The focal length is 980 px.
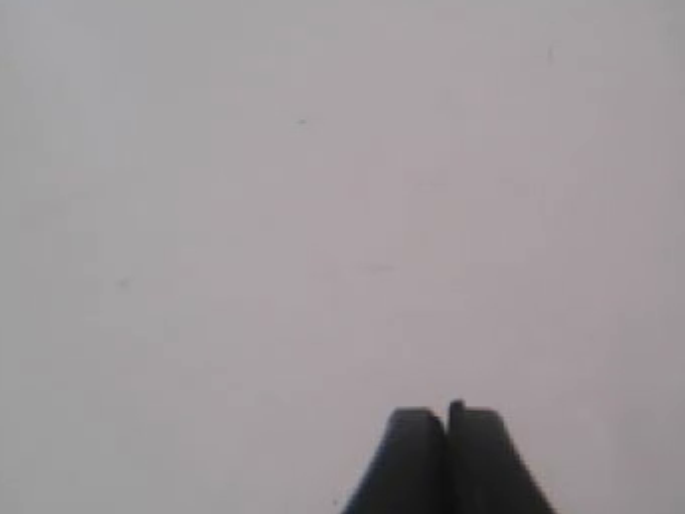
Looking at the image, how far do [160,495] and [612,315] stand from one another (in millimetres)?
121

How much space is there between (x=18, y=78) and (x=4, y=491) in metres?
0.160

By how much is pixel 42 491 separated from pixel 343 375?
3.01 inches

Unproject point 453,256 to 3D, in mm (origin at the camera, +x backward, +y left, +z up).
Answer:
(-273, -31, 0)

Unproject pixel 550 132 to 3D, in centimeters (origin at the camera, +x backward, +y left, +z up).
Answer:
(-29.8, -6.4, 3.9)

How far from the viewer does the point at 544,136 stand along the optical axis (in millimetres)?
297

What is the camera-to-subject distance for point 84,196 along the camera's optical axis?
1.015 feet

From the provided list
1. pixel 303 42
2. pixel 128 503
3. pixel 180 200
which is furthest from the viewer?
pixel 303 42

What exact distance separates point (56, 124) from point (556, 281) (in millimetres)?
175

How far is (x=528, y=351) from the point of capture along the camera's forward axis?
249 millimetres

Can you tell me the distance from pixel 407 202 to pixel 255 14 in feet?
0.364

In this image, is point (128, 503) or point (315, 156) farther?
point (315, 156)

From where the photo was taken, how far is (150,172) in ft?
1.025

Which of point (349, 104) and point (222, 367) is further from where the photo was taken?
point (349, 104)

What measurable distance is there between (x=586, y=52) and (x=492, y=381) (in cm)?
13.1

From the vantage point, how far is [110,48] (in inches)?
14.01

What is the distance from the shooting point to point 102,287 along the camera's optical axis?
0.935 ft

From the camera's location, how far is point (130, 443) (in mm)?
252

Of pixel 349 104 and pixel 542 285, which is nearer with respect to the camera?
pixel 542 285

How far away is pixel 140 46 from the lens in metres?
0.354

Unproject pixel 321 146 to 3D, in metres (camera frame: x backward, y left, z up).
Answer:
(-0.308, 0.007, 0.035)

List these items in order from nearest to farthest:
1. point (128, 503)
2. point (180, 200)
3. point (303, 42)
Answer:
1. point (128, 503)
2. point (180, 200)
3. point (303, 42)

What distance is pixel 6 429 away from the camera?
0.854 feet
